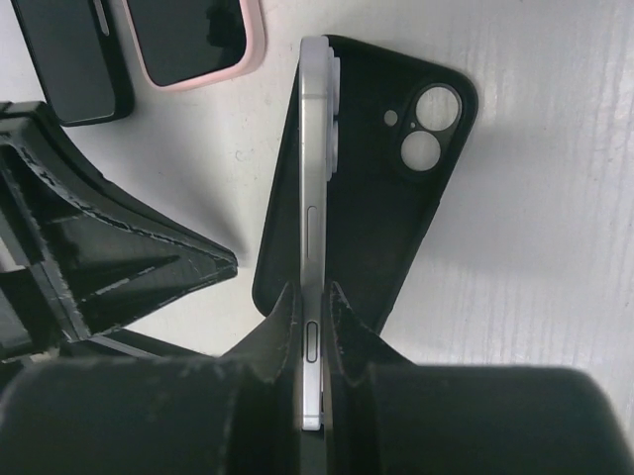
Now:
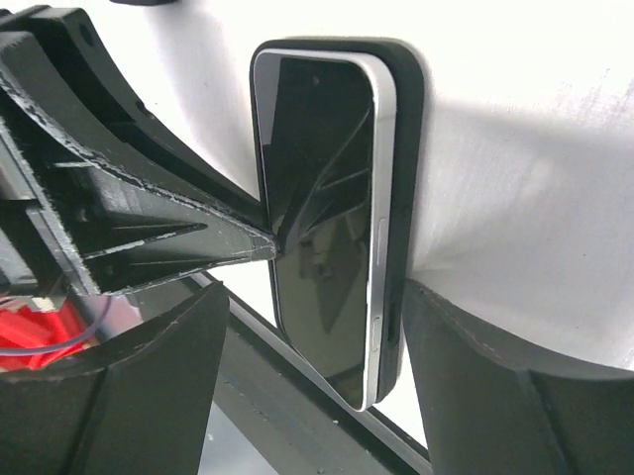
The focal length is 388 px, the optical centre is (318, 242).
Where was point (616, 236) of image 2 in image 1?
[468, 186]
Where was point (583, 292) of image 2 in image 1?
[465, 229]
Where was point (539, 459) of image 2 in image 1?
on the gripper
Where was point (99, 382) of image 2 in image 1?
on the gripper
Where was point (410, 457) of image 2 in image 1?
hidden
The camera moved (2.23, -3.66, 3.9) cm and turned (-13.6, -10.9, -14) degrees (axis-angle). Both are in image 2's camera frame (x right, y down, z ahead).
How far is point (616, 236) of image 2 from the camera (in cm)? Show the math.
In image 1: (468, 186)
Lens distortion: small
Without the rotation = (468, 186) rotated by (13.6, 10.9, 14) degrees = (596, 132)
Parallax in y = 132 - 236 = -104 px
Pixels from centre = 132 - 242 = -110 px
Depth = (focal length · move down - pixels from centre · move ahead) / parallax = (388 · (-3.66) - (-110) · 3.9) / (-104) = (-1420.08 - (-429)) / (-104) = -991.08 / (-104) = 9.5 cm
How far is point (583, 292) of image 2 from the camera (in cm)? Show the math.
In image 1: (465, 229)
Lens distortion: small
Without the rotation = (465, 229) rotated by (13.6, 10.9, 14) degrees = (573, 180)
Parallax in y = 180 - 292 = -112 px
Pixels from centre = 180 - 242 = -62 px
Depth = (focal length · move down - pixels from centre · move ahead) / parallax = (388 · (-3.66) - (-62) · 3.9) / (-112) = (-1420.08 - (-241.8)) / (-112) = -1178.28 / (-112) = 10.5 cm
